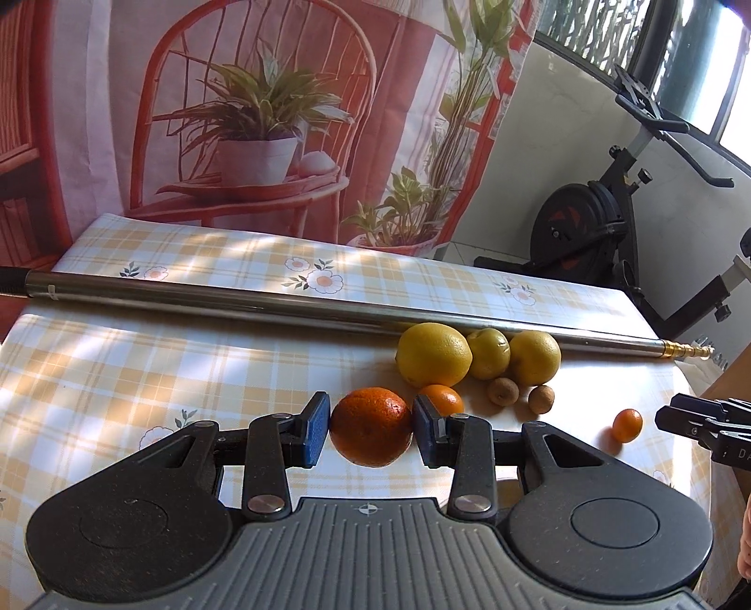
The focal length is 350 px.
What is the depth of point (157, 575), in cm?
3.6
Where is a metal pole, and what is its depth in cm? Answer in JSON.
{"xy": [282, 305], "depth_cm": 29.1}
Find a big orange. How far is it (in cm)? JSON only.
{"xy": [372, 426], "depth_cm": 13.2}
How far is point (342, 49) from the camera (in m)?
0.447
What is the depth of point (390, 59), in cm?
51.3
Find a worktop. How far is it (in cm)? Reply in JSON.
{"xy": [141, 357], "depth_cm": 24.2}
